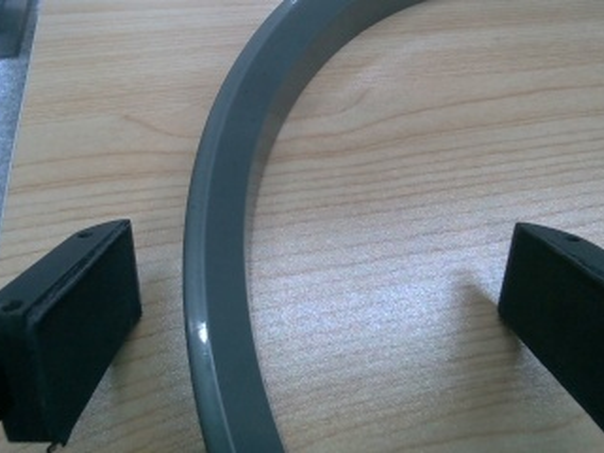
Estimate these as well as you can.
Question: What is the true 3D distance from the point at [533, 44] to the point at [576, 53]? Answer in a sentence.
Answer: They're about 1.4 centimeters apart.

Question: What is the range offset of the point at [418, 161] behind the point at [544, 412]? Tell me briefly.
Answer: 2.8 centimeters.

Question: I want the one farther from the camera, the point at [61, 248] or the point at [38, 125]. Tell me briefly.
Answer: Probably the point at [38, 125].

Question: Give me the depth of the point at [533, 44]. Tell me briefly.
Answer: 14.5 centimeters or so.

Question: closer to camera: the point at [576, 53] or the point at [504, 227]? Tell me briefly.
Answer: The point at [504, 227].

